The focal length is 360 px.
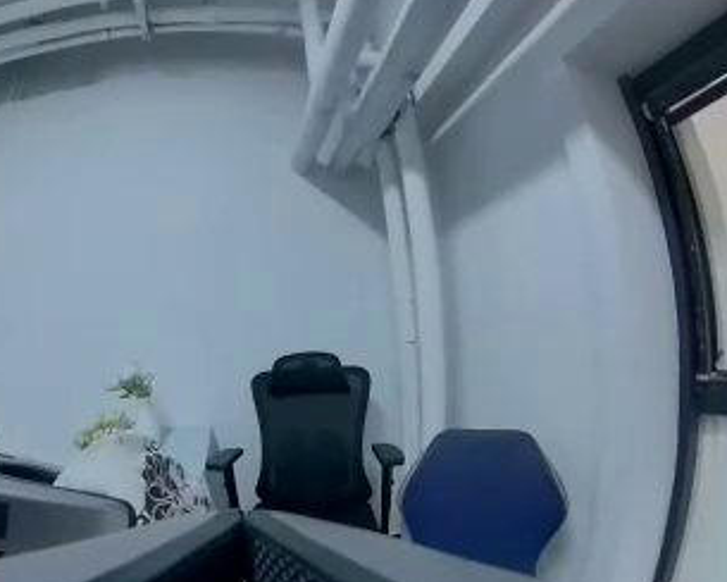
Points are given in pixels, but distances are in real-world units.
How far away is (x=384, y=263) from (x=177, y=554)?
1334 mm

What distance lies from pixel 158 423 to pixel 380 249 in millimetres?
1019

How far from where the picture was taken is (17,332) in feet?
2.869

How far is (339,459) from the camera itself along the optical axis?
1.049 meters

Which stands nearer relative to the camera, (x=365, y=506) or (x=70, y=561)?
(x=70, y=561)

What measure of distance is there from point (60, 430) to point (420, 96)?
1548mm

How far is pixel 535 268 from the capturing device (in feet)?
2.578

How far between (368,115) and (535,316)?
0.632 m

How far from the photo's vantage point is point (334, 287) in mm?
1304

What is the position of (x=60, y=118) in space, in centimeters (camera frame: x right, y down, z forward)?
(-111.9, -75.5, 104.7)

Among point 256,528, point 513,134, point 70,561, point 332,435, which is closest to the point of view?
point 70,561

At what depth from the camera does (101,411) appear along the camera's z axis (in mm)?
946

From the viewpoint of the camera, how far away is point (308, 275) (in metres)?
1.278

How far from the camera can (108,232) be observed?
1055 mm

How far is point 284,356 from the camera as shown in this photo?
1.126m

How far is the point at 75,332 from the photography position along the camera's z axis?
958 millimetres

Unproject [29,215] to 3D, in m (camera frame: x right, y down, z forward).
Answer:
(-1.184, -0.338, 0.953)

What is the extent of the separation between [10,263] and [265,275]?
972 mm

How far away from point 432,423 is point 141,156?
1357mm

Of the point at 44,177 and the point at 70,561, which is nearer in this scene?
the point at 70,561

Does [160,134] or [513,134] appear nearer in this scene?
[513,134]

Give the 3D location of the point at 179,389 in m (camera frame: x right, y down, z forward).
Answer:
(-0.605, 0.329, 1.060)

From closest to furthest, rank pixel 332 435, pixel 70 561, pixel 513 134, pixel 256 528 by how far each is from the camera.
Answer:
pixel 70 561, pixel 256 528, pixel 513 134, pixel 332 435
